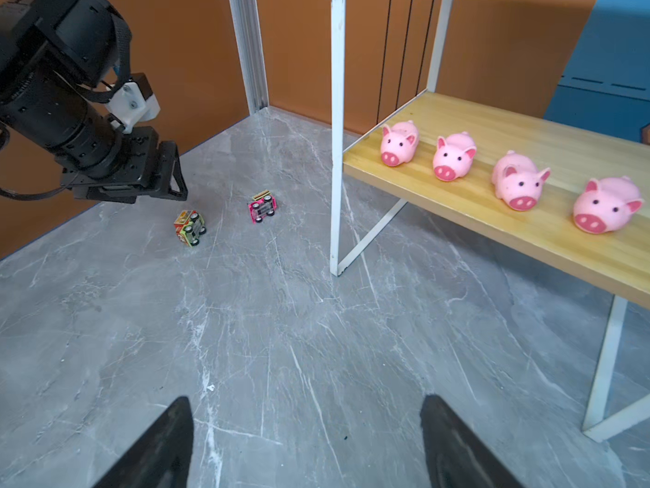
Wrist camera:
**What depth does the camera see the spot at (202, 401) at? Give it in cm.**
It's roughly 31.6 cm from the lens.

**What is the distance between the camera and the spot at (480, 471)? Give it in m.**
It's 0.068 m away.

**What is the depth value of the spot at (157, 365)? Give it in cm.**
About 34.0 cm from the camera.

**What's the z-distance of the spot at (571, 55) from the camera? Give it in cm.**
It's roughly 43.7 cm from the lens.

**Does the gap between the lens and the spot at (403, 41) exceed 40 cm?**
Yes.

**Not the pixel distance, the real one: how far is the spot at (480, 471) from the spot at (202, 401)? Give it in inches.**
Around 12.3 in, point to point.

